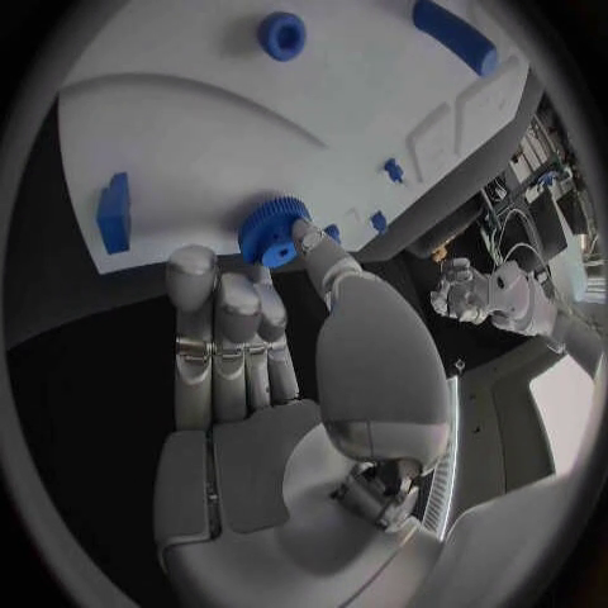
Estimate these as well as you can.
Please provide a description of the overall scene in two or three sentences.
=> A grey robotic hand with jointed fingers reaches toward a light-coloured surface on which several blue parts of different shapes are placed. A second robotic hand is visible at the right, near some cables and other equipment. The view is circular, with dark edges and a wide-angle distortion.
What's the straight distance from the point at (269,229) over to point (219,174), in centimetres?
=> Approximately 5.0 centimetres
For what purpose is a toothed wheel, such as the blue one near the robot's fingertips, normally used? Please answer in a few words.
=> Transmitting rotational motion.
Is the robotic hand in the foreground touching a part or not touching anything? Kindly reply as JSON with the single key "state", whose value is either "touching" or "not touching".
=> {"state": "touching"}
